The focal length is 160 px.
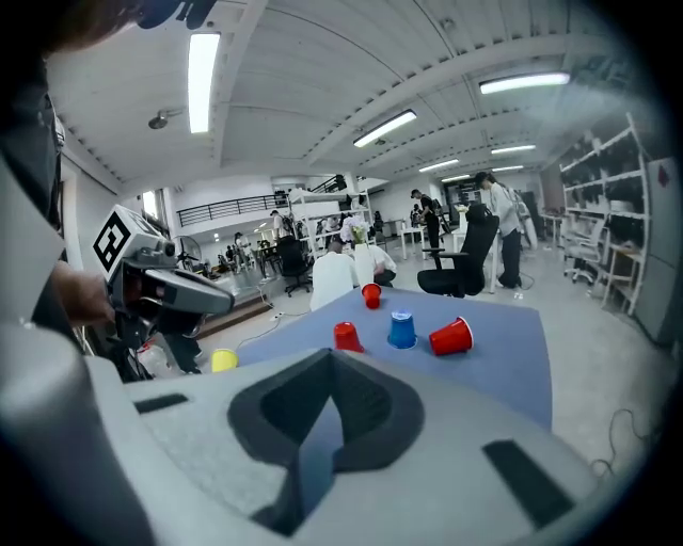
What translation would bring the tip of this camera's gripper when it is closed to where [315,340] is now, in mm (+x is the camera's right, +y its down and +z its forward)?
(-43, 147, 343)

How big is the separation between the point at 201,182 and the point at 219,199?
1.07 metres

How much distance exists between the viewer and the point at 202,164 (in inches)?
82.74

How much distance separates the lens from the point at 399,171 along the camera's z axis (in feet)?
16.32

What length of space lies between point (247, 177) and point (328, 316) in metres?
8.01

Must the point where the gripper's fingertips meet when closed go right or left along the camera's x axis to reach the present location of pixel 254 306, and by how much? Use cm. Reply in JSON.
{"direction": "left", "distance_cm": 133.2}

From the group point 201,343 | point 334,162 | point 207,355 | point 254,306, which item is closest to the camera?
point 207,355

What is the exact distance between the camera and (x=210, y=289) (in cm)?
16.0

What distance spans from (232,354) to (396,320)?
41.6cm

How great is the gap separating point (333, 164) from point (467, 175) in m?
5.13

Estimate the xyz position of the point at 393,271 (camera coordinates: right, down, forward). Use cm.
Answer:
(84.0, -1.4, 213.9)

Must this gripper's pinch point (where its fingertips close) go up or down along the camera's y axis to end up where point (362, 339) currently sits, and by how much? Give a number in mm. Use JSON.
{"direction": "down", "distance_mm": 129}

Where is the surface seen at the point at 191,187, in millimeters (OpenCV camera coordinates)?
(-5707, -3469, 4813)

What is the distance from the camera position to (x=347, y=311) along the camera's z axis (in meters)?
0.58

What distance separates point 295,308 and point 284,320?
340 millimetres

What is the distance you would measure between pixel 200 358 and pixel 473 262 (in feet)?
10.10

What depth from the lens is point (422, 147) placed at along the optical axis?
10.829ft

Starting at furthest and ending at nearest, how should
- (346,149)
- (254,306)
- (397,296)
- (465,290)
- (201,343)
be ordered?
(346,149)
(254,306)
(201,343)
(465,290)
(397,296)

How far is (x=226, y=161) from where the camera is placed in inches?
93.94

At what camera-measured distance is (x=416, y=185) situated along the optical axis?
5062 mm

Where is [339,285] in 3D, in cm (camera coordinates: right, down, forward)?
(7.1, 12.2, 151.5)

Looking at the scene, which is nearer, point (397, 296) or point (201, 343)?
point (397, 296)

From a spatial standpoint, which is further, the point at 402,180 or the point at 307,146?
the point at 402,180

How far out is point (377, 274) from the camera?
201.7cm

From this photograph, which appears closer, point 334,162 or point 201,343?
point 201,343

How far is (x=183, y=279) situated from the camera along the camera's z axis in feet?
0.47

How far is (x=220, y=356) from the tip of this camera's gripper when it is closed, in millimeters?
385
